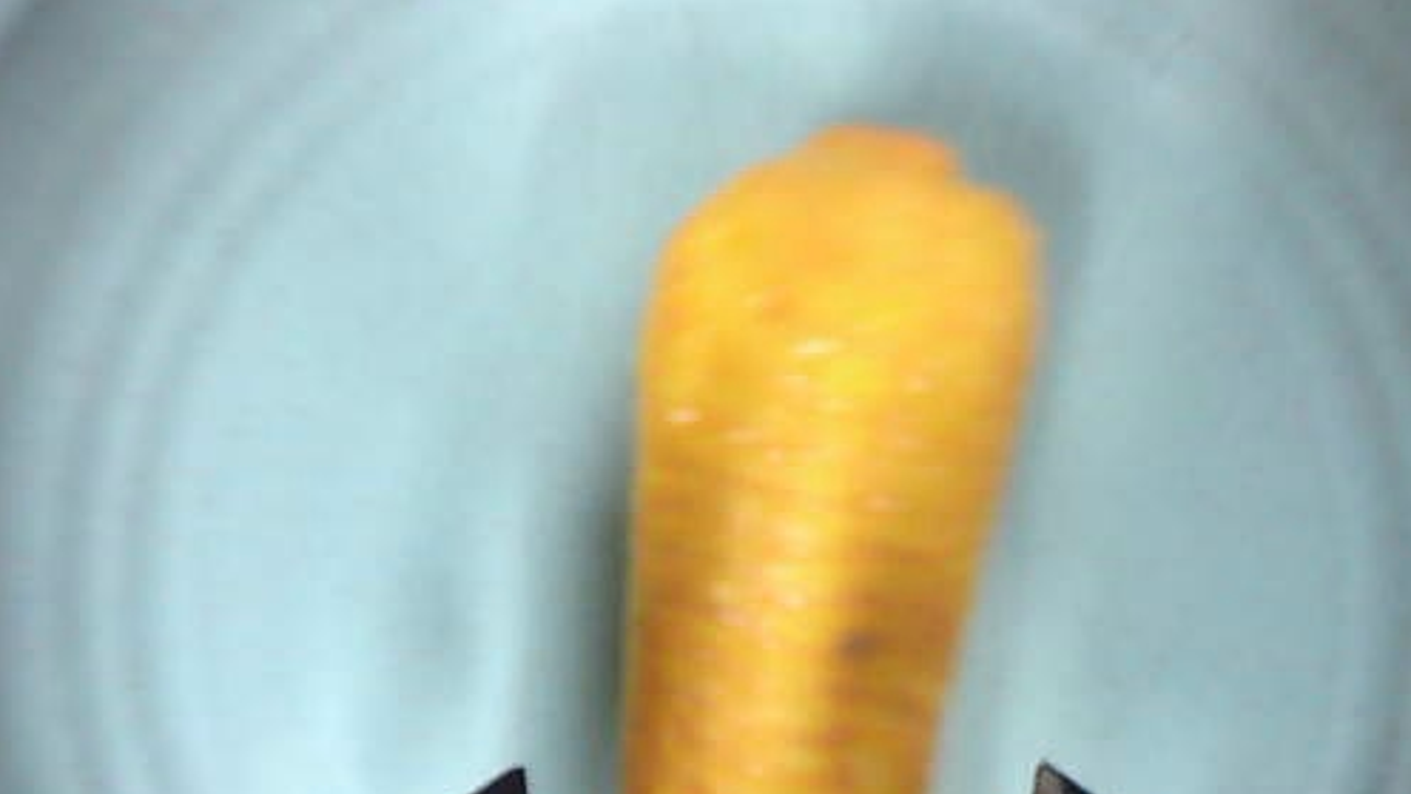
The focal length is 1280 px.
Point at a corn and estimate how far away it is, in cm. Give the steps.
Location: (803, 701)
Edge pixels: (627, 677), (945, 694)
Size in the image = sqrt((945 - 627)**2 + (694 - 677)**2) = 318 px
Actual size ~ 3.1 cm
Depth = focal length * actual size / size in the image = 1280 * 3.1 / 318 = 12.5 cm
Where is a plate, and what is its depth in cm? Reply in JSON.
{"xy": [194, 445], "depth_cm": 15.0}
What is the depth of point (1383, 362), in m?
0.149
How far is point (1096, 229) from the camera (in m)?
0.150
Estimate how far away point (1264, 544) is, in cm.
15.4
